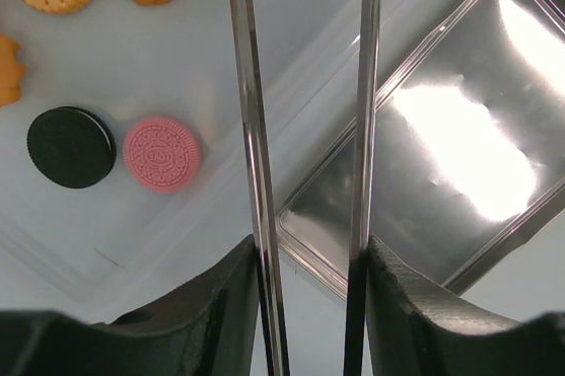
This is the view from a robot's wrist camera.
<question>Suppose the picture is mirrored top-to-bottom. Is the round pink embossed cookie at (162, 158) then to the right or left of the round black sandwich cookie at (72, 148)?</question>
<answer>Right</answer>
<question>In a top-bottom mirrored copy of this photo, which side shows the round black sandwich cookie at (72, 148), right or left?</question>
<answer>Left</answer>
